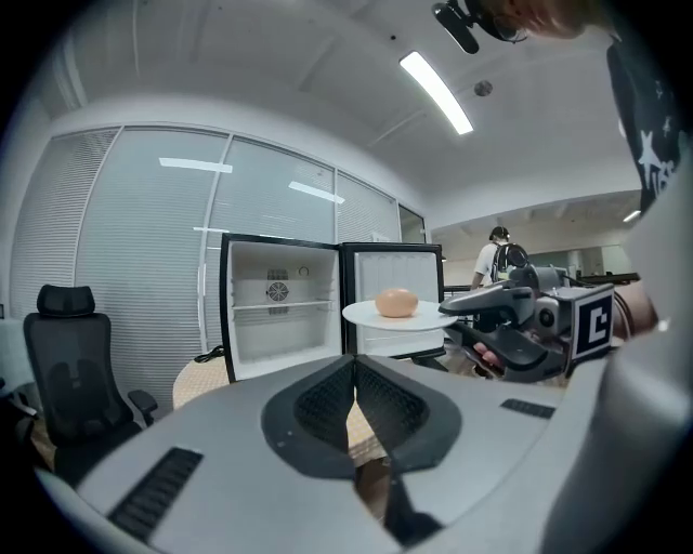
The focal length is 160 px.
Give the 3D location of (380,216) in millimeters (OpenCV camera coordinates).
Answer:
(431, -779, 2045)

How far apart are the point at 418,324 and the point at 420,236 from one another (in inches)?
122.99

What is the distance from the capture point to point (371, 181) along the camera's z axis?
1.998 metres

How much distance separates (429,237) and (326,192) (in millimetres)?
2226

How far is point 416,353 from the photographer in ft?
1.775

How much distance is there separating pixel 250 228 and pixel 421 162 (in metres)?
3.425

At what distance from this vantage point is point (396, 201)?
228.0 cm

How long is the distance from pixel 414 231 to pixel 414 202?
500mm

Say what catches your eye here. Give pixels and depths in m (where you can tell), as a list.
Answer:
- plate [368,315]
- person [498,254]
- egg [397,302]: 0.207 m

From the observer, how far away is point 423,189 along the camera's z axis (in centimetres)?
293.9

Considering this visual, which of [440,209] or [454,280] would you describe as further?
[454,280]

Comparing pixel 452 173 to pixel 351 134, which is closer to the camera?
pixel 351 134

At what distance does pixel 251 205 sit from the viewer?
1.117 metres

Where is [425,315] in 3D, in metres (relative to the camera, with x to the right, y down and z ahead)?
(0.097, 0.049, 0.191)

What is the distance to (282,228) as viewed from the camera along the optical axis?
4.144 feet

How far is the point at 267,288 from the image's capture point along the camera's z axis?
0.657m

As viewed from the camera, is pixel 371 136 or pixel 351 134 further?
pixel 371 136

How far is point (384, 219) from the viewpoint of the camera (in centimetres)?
210.0
